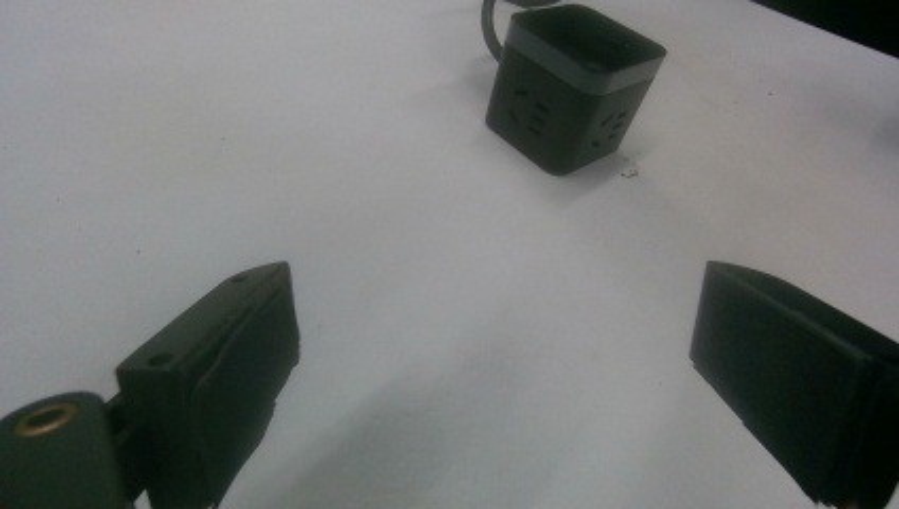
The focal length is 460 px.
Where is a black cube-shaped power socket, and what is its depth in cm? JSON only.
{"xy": [579, 64], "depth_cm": 19.3}
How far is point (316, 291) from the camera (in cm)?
16.1
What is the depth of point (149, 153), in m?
0.192
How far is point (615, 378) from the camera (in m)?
0.159
